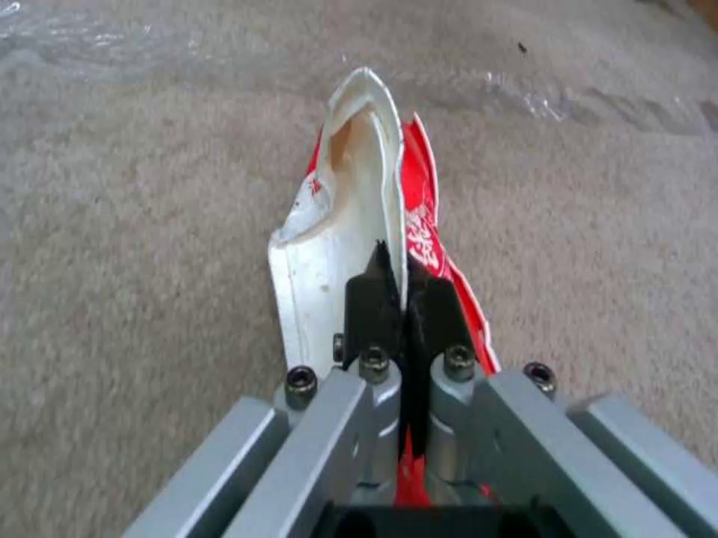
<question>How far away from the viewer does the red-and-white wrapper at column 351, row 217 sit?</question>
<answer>152 mm</answer>
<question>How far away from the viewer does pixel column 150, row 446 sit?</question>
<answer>132 mm</answer>
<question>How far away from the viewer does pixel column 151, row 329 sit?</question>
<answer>149 mm</answer>
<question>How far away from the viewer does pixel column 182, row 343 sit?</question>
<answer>151 mm</answer>
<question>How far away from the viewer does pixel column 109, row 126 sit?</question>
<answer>186 mm</answer>
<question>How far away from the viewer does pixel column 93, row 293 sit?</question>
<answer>148 mm</answer>
